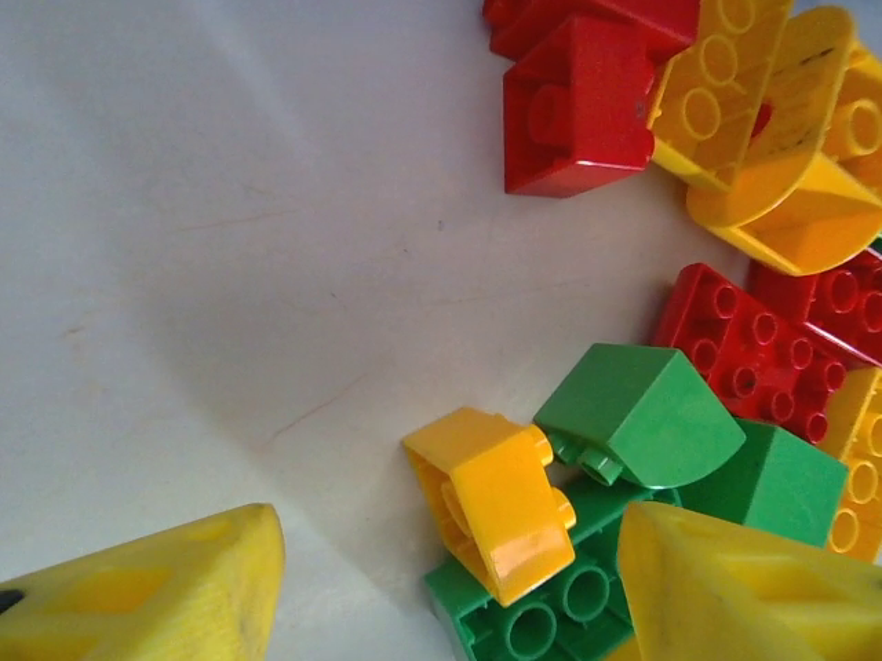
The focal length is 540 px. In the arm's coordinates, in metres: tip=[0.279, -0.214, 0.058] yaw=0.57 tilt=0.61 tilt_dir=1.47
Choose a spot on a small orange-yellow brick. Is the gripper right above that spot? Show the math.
Small orange-yellow brick: pixel (491, 503)
Spot straight below the gripper: (384, 478)
Error right in the image ≈ 0.012 m
Error up in the image ≈ 0.000 m
Image right, in the arm's axes = (cos(yaw), sin(yaw)) = (cos(0.57), sin(0.57)) = (0.842, 0.540)
Image up, in the arm's axes = (-sin(yaw), cos(yaw)) = (-0.540, 0.842)
Move = error right × image right + error up × image up = 0.012 × (0.842, 0.540) + 0.000 × (-0.540, 0.842) = (0.010, 0.006) m
New position = tip + move = (0.279, -0.214) + (0.010, 0.006) = (0.289, -0.208) m
Distance to move = √(0.010² + 0.006²) = 0.012 m
Lined up (within 0.02 m)? 0.012 < 0.02, so yes
